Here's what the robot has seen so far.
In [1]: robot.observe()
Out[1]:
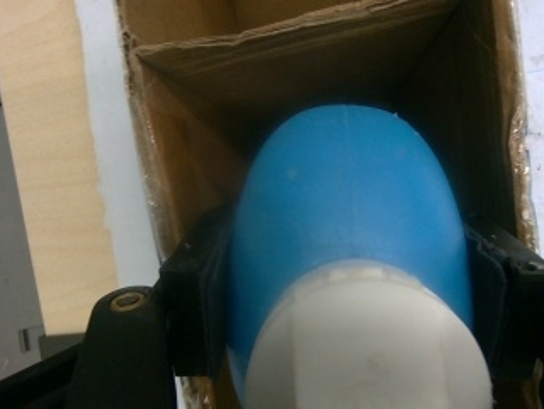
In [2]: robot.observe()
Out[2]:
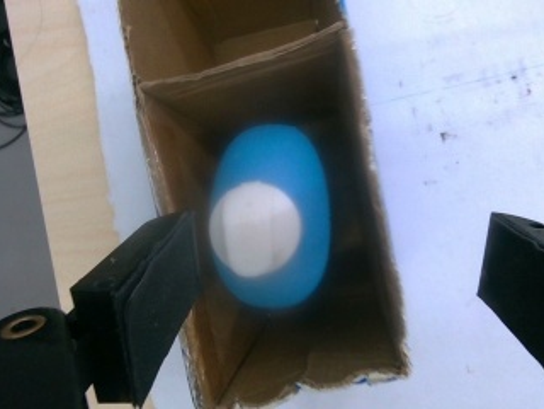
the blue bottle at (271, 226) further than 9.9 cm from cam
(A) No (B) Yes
B
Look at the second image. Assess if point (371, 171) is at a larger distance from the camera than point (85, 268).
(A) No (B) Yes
A
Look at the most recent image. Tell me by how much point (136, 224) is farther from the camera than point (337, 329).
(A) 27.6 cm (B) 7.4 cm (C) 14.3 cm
C
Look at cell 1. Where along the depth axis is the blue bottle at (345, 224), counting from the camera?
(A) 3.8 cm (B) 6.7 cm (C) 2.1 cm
B
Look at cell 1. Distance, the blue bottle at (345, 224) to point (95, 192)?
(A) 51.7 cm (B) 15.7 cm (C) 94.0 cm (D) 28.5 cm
D
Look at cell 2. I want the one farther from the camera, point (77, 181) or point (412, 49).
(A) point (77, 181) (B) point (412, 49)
A
